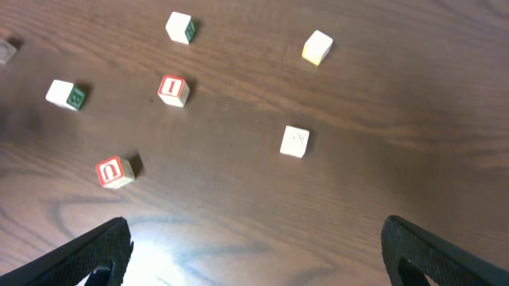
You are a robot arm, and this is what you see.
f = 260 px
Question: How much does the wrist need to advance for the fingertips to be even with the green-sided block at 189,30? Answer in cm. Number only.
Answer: 35.8

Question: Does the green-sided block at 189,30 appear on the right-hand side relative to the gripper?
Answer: No

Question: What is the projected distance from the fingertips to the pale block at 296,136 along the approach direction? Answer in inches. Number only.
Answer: 9.1

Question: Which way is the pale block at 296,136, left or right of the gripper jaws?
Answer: right

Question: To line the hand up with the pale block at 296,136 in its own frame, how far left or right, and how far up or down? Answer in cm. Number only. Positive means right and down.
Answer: [5.5, 5.9]

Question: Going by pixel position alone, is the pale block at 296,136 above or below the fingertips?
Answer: Above

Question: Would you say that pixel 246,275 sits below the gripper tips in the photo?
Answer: Yes

